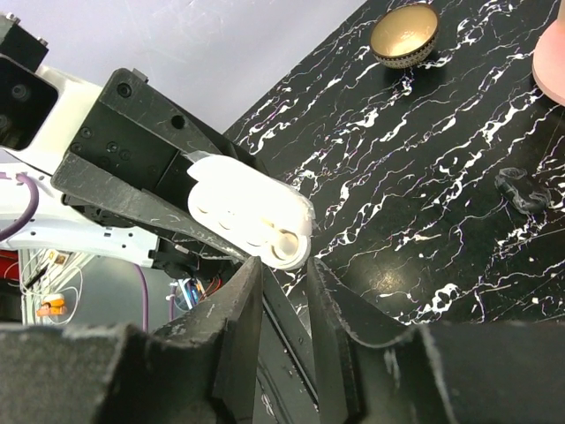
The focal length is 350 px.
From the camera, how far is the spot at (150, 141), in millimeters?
That's 205 mm.
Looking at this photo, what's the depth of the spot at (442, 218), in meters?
0.479 m from the camera.
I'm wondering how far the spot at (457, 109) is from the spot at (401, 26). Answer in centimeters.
Roughly 18.0 cm in a straight line.
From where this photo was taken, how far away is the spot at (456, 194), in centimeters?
Depth: 48.1 cm.
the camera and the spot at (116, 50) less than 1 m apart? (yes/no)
Yes
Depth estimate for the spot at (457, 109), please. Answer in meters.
It's roughly 0.527 m from the lens.
